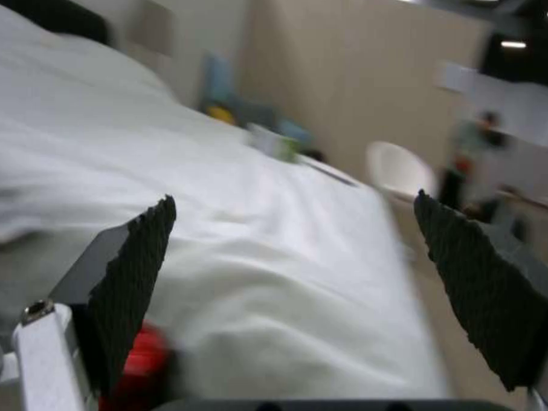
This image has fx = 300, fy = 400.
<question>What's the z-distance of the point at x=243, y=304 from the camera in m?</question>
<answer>~0.34 m.</answer>
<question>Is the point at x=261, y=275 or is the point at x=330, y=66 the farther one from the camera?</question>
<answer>The point at x=330, y=66.</answer>
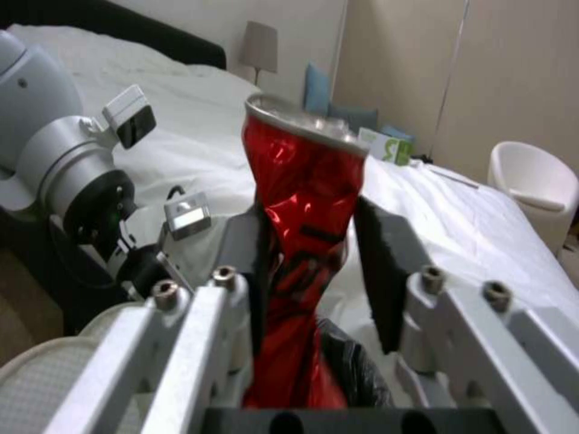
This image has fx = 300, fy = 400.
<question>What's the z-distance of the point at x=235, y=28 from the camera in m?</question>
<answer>~2.31 m.</answer>
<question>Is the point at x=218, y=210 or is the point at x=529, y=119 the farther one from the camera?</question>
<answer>The point at x=529, y=119.</answer>
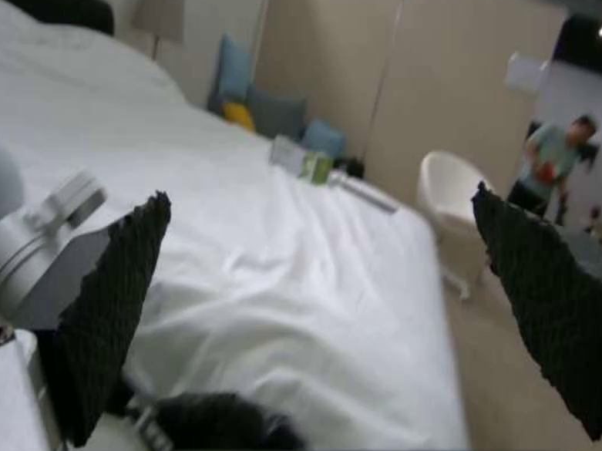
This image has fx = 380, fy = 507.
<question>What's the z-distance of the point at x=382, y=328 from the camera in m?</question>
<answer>~0.57 m.</answer>
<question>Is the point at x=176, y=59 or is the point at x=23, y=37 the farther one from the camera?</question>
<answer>The point at x=176, y=59.</answer>
